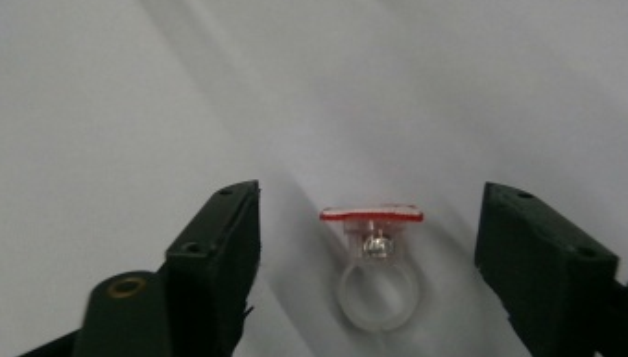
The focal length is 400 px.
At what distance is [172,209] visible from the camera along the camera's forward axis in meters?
0.123

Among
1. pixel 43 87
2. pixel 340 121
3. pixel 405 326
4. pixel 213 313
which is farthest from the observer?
pixel 43 87

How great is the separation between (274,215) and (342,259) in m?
0.024

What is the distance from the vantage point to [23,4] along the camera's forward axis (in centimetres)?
16.4

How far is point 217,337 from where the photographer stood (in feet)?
0.218

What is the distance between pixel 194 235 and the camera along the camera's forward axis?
0.231 ft

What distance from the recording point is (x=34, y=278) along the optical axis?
122mm

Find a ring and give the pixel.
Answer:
[374,263]

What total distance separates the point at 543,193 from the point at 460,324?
0.141 ft

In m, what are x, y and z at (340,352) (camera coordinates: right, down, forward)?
(0.007, 0.044, 0.102)

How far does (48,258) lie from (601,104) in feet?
0.562

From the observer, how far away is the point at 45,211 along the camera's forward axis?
12.9 cm

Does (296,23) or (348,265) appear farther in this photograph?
(296,23)

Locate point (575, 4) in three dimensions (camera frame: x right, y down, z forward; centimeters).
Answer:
(8.7, -5.8, 12.9)

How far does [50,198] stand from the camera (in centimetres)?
13.0

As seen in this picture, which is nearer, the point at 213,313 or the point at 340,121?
the point at 213,313

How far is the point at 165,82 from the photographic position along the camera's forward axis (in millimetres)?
140

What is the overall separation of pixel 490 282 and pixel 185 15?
0.135 metres
